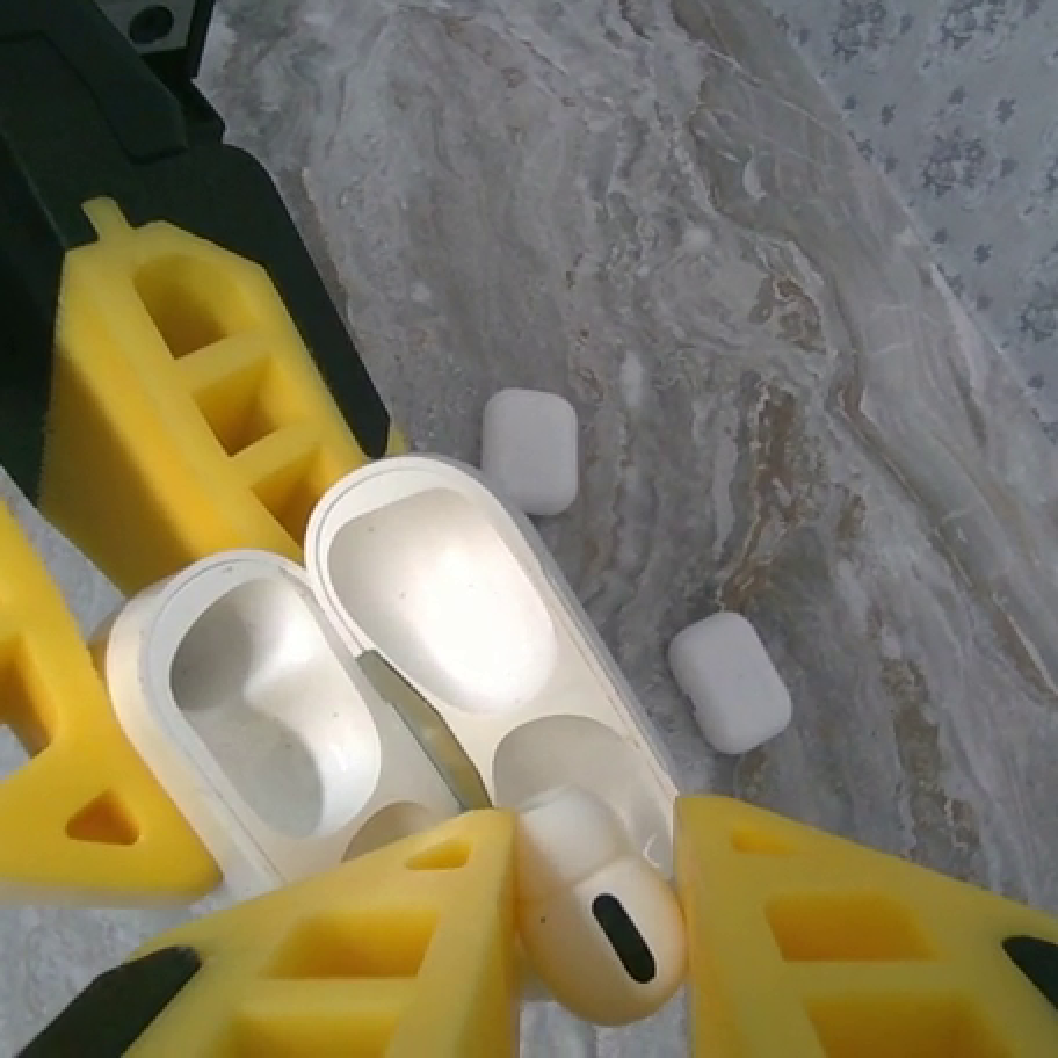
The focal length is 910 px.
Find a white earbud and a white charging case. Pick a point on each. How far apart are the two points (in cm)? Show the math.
White earbud: pixel (602, 936), depth: about 8.1 cm
White charging case: pixel (247, 704), depth: about 9.1 cm
Difference in the image plane: about 4.0 cm
Depth difference = 9.1 - 8.1 = 1.0 cm
Straight-line distance = sqrt(difference in the image plane^2 + depth difference^2) = sqrt(4.0^2 + 1.0^2) = 4.1 cm
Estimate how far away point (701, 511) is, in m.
0.450
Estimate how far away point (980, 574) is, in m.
0.499
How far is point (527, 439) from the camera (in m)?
0.408
